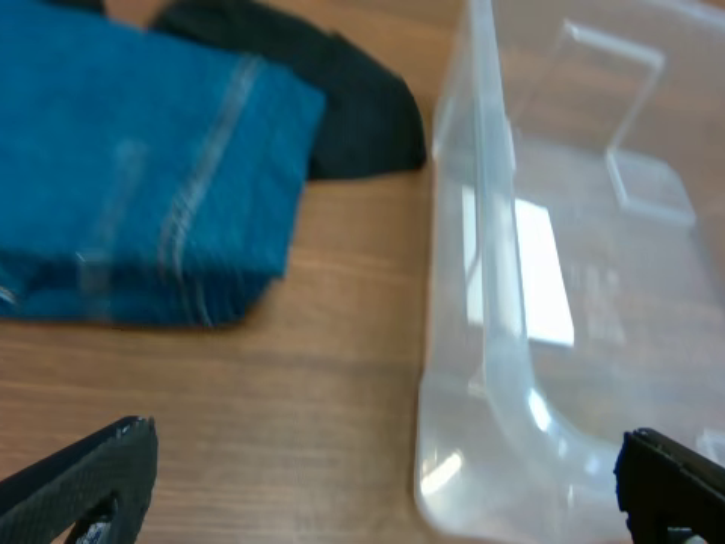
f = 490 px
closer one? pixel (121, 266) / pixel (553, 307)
pixel (121, 266)

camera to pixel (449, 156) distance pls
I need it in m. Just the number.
0.368

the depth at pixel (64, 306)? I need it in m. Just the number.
0.234

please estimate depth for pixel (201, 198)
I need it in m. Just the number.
0.233

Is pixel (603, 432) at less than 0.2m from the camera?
no

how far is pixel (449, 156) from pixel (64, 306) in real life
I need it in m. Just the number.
0.265

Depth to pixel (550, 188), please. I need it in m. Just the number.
0.397

